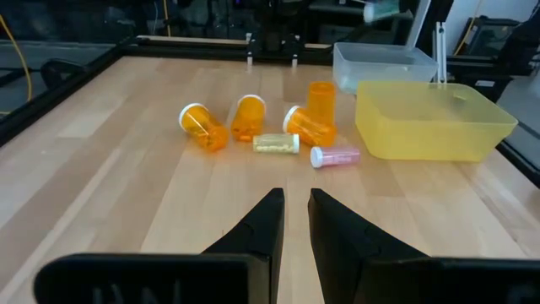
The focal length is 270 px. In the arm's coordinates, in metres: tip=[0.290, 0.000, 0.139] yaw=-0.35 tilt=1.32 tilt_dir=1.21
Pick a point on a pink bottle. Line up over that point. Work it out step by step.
Pink bottle: at (334, 157)
Going straight down, the gripper lands: below the picture
Offset right in the picture ≈ 0.077 m
Offset up in the picture ≈ 0.213 m
Picture right, in the arm's axes = (cos(yaw), sin(yaw)) = (cos(-0.35), sin(-0.35)) = (0.939, -0.343)
Picture up, in the arm's axes = (-sin(yaw), cos(yaw)) = (0.343, 0.939)
Move = offset right × picture right + offset up × picture up = 0.077 × (0.939, -0.343) + 0.213 × (0.343, 0.939) = (0.145, 0.174) m
Target = tip + move = (0.290, 0.000) + (0.145, 0.174) = (0.435, 0.174) m
Length of the move = √(0.145² + 0.174²) = 0.226 m
Already lined up (within 0.02 m)? 0.226 ≥ 0.02, so no
